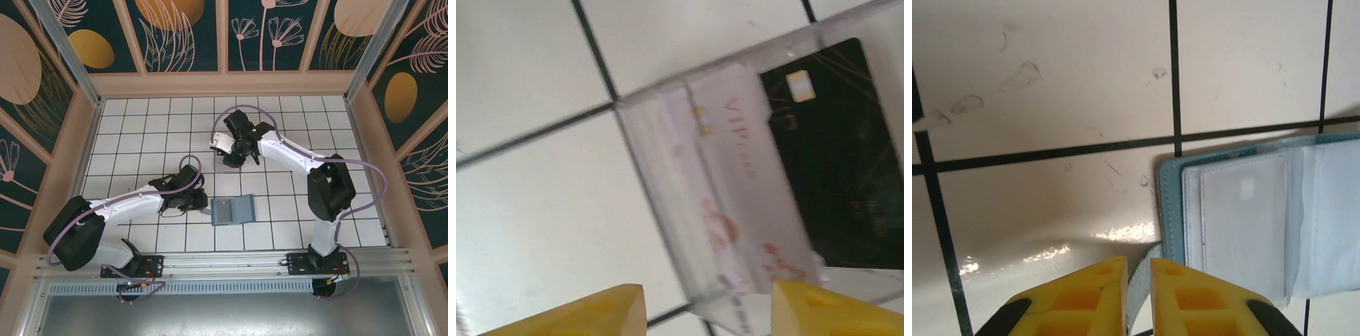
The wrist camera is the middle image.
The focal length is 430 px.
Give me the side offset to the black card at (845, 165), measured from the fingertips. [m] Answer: right: 0.053 m
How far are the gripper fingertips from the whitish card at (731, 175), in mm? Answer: 76 mm
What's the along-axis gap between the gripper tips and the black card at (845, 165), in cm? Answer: 7.3 cm
